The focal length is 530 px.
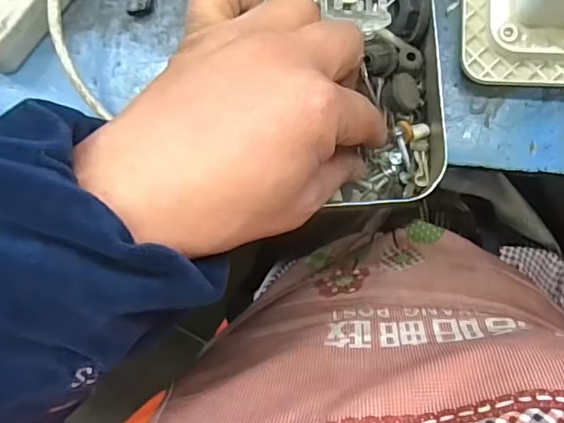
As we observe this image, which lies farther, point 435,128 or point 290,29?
point 435,128

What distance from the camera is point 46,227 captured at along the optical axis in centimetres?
19.2

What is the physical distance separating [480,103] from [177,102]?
192 millimetres

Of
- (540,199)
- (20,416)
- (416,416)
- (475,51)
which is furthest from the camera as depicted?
(540,199)

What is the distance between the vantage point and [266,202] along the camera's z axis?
220 millimetres

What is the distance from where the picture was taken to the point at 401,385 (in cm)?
20.5

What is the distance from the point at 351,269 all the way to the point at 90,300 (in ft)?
0.57

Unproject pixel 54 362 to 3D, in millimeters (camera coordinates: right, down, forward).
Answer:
(-79, 54, 214)

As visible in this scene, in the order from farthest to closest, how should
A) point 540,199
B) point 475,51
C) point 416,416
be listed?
1. point 540,199
2. point 475,51
3. point 416,416

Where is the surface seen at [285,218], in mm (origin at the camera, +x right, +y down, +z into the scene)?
(3, 3, 235)

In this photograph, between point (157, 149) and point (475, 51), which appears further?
point (475, 51)

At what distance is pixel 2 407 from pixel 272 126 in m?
0.14

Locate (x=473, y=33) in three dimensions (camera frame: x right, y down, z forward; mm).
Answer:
(117, -108, 303)

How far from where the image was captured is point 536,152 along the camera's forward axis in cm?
30.8

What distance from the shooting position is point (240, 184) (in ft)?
0.69

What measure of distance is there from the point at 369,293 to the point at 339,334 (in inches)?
2.14

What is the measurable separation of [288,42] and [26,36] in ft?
0.61

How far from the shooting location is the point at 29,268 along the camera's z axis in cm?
19.8

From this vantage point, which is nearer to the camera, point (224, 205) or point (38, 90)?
point (224, 205)

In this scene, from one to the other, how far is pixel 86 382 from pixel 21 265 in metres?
0.06

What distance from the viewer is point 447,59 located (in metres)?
0.32

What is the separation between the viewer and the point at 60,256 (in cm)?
19.7

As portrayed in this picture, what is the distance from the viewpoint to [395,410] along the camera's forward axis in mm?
198
